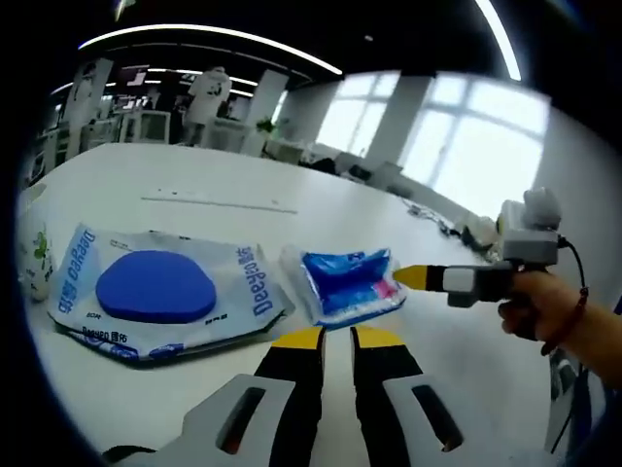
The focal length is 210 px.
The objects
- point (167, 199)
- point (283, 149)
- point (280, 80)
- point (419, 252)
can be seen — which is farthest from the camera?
point (280, 80)

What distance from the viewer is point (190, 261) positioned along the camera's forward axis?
0.154 m

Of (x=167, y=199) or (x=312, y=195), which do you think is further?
(x=312, y=195)

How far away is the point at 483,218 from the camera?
1157 mm

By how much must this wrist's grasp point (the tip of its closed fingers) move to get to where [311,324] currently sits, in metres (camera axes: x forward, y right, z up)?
(0.043, -0.015, -0.023)

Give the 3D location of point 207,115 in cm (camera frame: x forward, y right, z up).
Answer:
(163.6, -135.3, 135.0)

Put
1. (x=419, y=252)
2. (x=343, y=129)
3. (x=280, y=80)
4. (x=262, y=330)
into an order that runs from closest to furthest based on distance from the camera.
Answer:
(x=262, y=330)
(x=419, y=252)
(x=343, y=129)
(x=280, y=80)

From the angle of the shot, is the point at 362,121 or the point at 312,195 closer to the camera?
the point at 312,195

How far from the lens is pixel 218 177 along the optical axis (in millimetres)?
419

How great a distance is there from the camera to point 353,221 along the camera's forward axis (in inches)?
18.57

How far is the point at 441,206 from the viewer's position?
6.821ft

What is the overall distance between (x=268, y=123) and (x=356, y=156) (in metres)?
1.577

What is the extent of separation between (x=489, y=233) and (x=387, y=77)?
3191mm

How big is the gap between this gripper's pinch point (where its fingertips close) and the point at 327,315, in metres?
0.052

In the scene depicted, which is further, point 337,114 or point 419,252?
point 337,114

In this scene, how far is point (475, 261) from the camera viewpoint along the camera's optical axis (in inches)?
25.37

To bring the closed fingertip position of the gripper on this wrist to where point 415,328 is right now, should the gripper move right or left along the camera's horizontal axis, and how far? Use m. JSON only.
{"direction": "right", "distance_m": 0.098}

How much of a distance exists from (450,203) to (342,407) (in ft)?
7.721

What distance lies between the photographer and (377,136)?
2.860 m

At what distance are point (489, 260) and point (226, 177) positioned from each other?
3.448ft

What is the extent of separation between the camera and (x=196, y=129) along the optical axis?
1615 mm

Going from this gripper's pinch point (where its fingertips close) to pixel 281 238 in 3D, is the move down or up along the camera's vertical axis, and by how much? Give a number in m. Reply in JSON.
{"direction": "up", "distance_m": 0.052}

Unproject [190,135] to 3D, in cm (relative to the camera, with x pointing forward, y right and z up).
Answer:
(161.4, -152.3, 111.4)

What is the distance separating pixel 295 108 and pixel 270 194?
5.954 meters

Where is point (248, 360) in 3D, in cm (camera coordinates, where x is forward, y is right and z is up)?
(11.4, -5.7, -8.2)

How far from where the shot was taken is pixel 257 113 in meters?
4.421

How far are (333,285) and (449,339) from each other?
0.163 m
